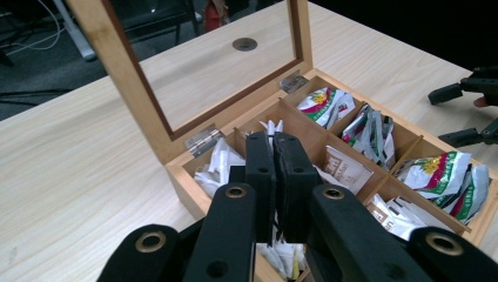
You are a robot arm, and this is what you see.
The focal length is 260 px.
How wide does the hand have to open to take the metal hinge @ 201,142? 2 centimeters
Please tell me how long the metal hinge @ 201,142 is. 4 centimeters
